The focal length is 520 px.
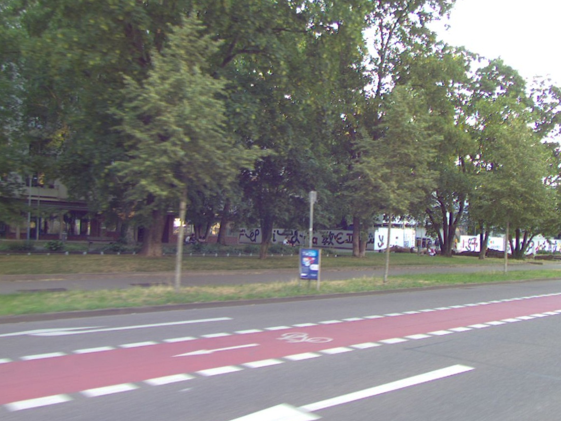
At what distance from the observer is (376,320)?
10337 mm

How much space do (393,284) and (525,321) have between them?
6.82 m

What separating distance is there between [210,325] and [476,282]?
1437cm

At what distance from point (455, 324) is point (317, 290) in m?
5.42

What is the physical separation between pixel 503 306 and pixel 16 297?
38.3 ft

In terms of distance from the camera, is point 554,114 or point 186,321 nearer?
point 186,321

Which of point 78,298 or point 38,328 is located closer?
point 38,328

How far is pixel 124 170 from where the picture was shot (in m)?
12.7

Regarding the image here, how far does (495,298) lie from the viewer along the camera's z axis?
15249 millimetres

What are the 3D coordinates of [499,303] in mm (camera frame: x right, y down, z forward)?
(5740, 2360, 14035)

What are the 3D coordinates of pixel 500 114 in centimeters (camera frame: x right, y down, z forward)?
(1479, -621, 3671)

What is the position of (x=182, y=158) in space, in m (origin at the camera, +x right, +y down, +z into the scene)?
(-2.44, -1.23, 12.79)

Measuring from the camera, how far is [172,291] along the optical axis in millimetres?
13348

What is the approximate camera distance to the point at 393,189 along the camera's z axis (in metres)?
19.1

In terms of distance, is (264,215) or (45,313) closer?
(45,313)

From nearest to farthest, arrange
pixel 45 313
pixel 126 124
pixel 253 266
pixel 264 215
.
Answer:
pixel 45 313, pixel 126 124, pixel 253 266, pixel 264 215

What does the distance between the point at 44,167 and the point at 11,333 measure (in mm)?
12147

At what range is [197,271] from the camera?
1858 cm

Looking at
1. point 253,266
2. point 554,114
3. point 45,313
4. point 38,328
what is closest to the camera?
point 38,328

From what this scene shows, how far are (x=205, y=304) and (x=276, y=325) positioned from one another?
3067 mm

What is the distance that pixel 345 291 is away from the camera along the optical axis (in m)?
15.4

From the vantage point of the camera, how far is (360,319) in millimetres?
10408

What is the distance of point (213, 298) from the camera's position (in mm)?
12491
